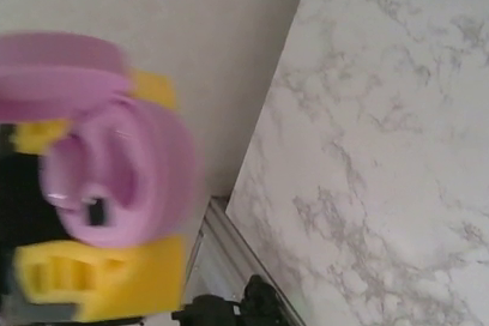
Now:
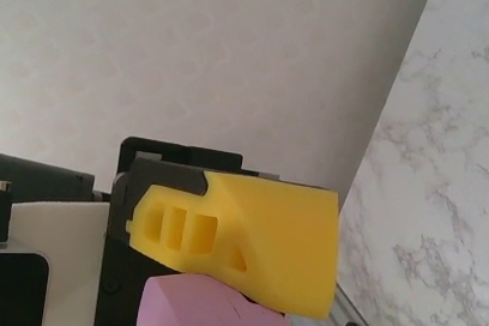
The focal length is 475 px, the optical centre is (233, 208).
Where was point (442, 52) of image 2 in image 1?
out of view
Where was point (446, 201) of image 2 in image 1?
[341, 153]
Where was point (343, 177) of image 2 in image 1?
[245, 126]
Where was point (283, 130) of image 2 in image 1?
[179, 77]
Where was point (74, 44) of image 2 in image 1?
out of view
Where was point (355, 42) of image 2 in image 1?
out of view
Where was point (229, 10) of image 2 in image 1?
out of view
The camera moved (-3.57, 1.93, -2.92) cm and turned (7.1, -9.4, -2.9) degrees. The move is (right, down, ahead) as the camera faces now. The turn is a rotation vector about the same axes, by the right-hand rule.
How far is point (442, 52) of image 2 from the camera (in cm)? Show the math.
Match in image 1: out of view, so can't triangulate
Estimated depth ≈ 62.2 cm
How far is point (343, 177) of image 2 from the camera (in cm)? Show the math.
Match in image 1: (245, 126)
Lens distortion: small
Without the rotation = (245, 126) rotated by (-7.1, 9.4, 2.9) degrees = (326, 188)
Parallax in x = 326 - 343 = -17 px
Pixels from centre = 326 - 233 = 93 px
Depth = (focal length · move right - pixels from centre · move ahead) / parallax = (475 · (-3.57) - 93 · (-2.92)) / (-17) = (-1695.75 - (-271.56)) / (-17) = -1424.19 / (-17) = 83.8 cm
